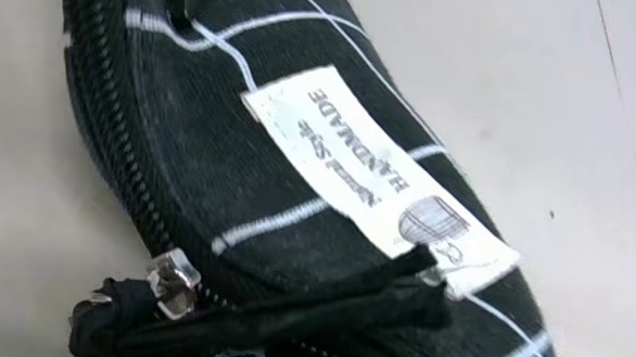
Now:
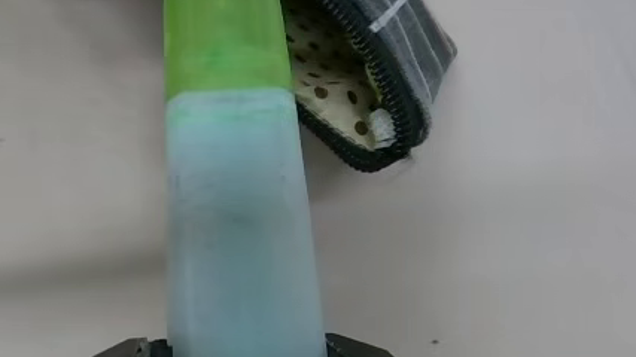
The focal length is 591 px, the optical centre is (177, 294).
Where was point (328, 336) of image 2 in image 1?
on the gripper
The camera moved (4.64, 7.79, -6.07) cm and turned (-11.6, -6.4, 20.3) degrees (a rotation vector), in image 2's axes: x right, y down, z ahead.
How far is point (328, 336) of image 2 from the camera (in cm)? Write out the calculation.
Match in image 1: it moves with the camera, so can't triangulate
Estimated depth: about 9.1 cm
